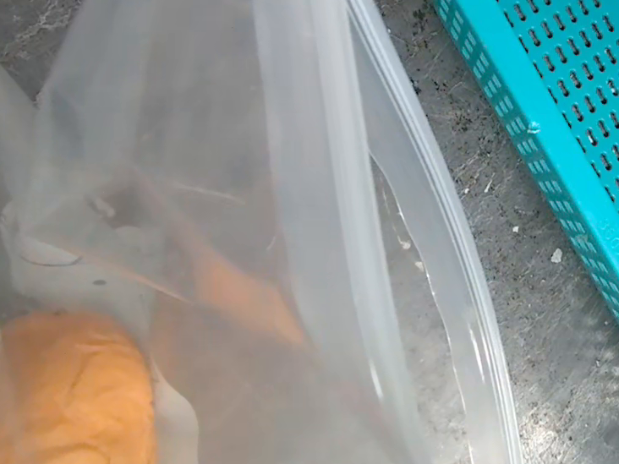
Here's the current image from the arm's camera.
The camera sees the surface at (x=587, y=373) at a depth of 0.282 m.
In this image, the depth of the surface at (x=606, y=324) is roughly 0.283 m.
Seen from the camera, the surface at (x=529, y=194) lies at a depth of 0.288 m.
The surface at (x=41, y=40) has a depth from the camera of 0.293 m.
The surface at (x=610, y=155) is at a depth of 0.285 m.
